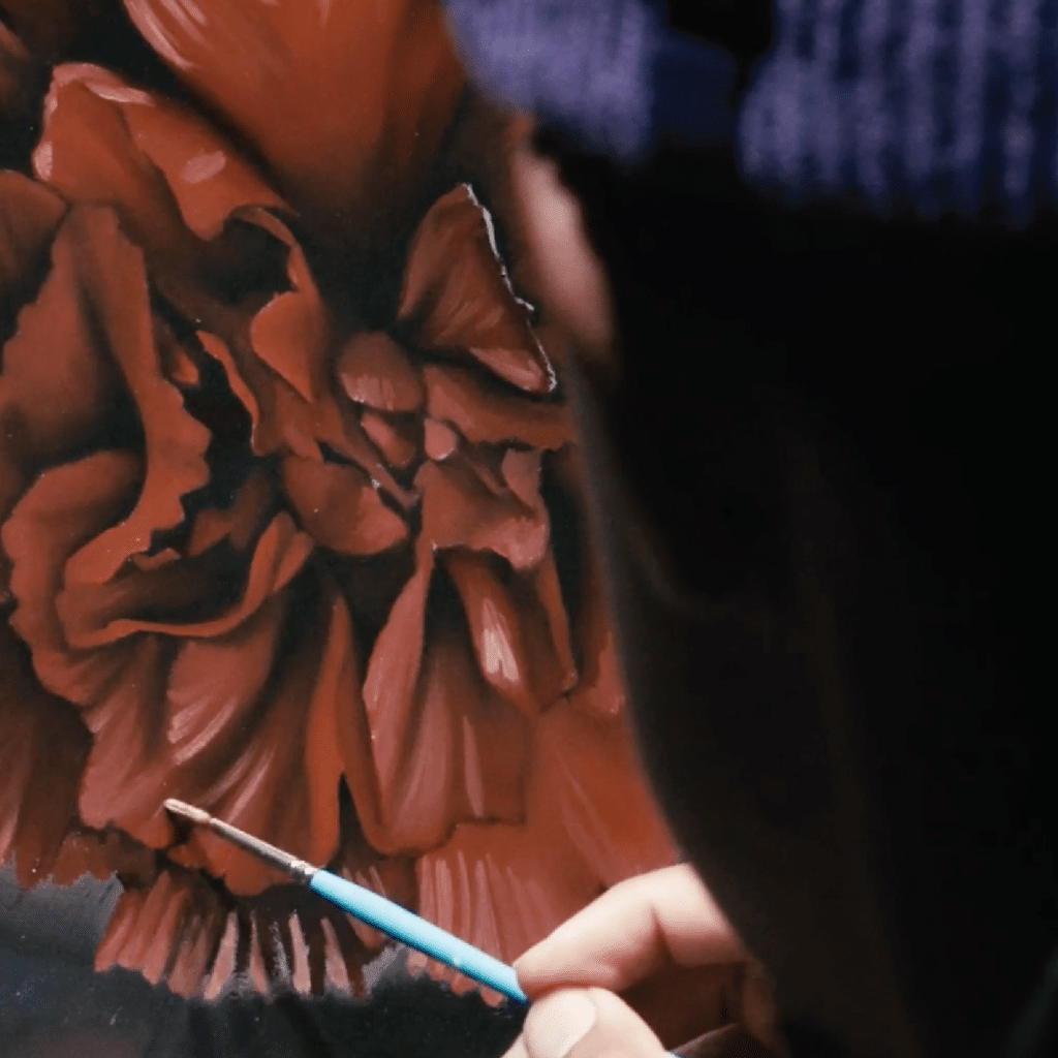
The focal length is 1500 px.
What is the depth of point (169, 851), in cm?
34.2
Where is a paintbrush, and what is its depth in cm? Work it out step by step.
Location: (368, 906)
Edges: (168, 801), (527, 1001)
Apparent size = sqrt((527 - 168)^2 + (1001 - 801)^2) = 411 px
True size: about 9.0 cm
Depth = focal length * true size / apparent size = 1500 * 9.0 / 411 = 32.8 cm
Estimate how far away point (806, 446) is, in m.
0.284
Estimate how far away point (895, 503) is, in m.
0.279
